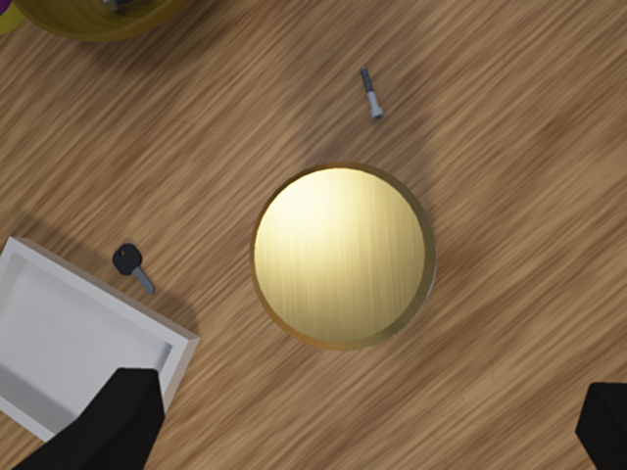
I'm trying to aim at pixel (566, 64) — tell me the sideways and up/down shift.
12.3 cm to the right, then 5.7 cm up

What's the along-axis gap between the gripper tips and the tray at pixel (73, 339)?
around 18.1 cm

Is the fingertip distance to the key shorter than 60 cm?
yes

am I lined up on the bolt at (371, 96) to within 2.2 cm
no

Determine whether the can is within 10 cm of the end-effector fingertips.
yes

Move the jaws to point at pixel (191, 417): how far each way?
9.6 cm to the left, then 15.3 cm down

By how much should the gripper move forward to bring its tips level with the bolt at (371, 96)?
around 21.7 cm

